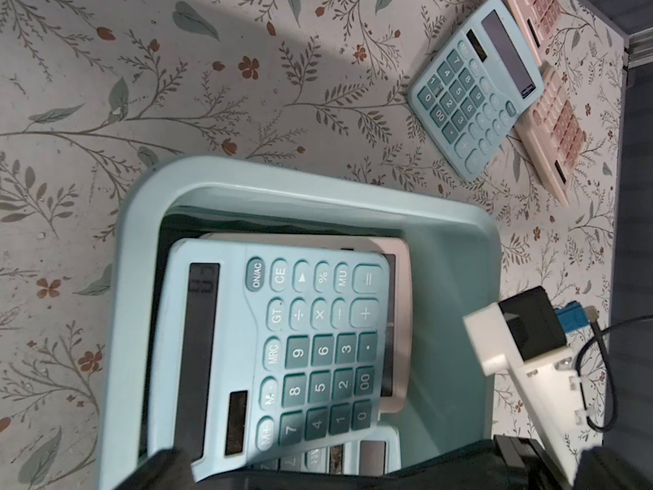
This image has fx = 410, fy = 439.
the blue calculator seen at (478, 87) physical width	151 millimeters
